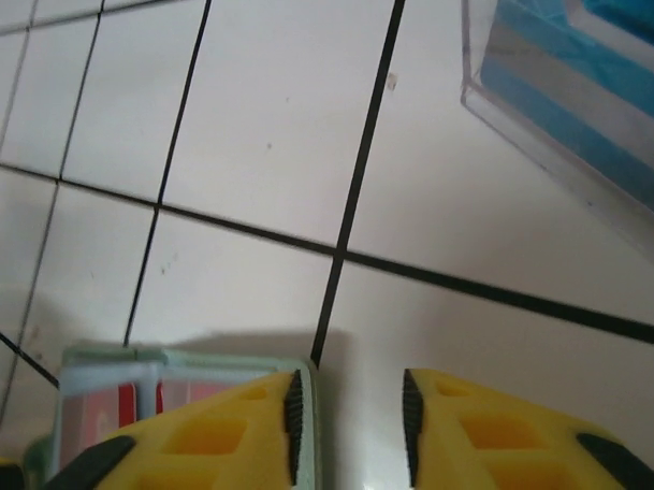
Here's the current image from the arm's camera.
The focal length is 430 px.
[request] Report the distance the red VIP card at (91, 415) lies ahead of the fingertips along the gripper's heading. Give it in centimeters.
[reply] approx. 5.1 centimeters
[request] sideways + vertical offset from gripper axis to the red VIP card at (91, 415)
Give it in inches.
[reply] 4.1 inches left, 2.7 inches down
